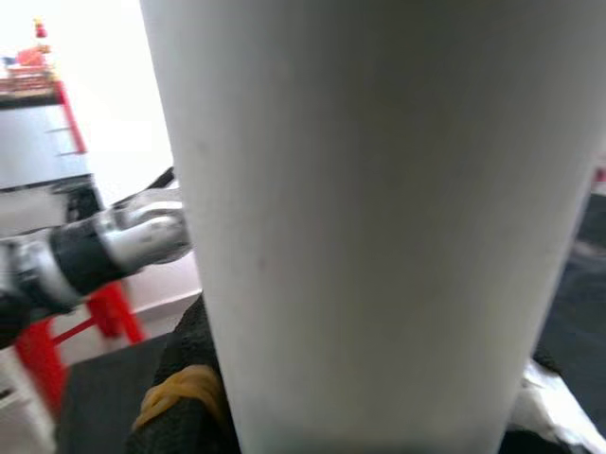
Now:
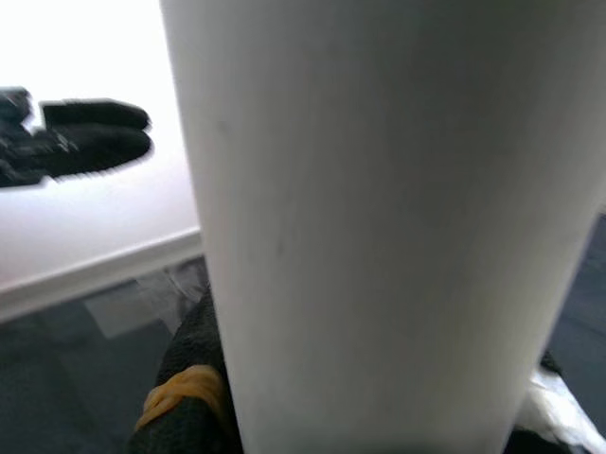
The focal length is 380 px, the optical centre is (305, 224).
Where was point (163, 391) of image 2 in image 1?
on the gripper
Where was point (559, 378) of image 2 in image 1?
on the gripper
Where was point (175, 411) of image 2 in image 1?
on the gripper
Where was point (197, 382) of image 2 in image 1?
on the gripper
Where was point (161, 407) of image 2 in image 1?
on the gripper
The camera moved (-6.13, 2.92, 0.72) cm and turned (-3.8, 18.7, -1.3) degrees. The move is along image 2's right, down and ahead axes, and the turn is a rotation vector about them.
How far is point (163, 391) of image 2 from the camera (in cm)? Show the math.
In image 1: it moves with the camera, so can't triangulate
Depth ≈ 6.2 cm
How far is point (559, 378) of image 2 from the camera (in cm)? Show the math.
In image 1: it moves with the camera, so can't triangulate
Depth ≈ 6.8 cm
